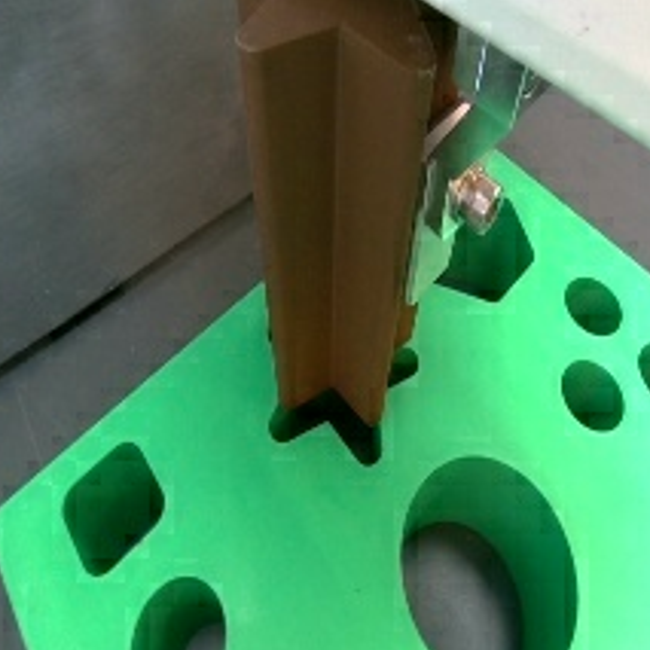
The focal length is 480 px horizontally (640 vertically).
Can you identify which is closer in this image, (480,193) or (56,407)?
(480,193)

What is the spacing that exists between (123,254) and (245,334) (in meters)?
0.104

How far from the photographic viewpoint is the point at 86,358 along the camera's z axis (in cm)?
23.5

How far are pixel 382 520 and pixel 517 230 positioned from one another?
118 mm

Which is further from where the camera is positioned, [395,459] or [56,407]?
[56,407]

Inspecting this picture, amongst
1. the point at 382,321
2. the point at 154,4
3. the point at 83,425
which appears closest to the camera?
the point at 382,321

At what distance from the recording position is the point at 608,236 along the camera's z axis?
0.267m

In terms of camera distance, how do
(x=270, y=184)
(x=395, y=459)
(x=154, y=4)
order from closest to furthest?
(x=270, y=184), (x=395, y=459), (x=154, y=4)

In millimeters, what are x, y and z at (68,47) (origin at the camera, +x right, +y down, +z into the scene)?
(-123, -100, 228)

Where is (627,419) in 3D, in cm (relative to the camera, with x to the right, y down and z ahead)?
(10.5, 2.5, 16.3)

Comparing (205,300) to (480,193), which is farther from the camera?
(205,300)

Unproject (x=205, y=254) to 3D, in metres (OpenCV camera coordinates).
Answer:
(-0.065, -0.029, 0.264)

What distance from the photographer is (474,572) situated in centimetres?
18.6

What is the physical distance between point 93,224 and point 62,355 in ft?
0.167

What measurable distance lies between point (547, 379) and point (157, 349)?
176 mm

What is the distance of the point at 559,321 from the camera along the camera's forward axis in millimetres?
181

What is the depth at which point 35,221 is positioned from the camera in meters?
0.228

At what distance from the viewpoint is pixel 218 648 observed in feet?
0.578

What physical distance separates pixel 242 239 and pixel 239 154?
0.122 feet

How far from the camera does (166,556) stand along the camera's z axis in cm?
14.5

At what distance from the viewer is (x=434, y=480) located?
0.163 meters

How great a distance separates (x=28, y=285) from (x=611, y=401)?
25.6 cm

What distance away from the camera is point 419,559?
0.620 ft
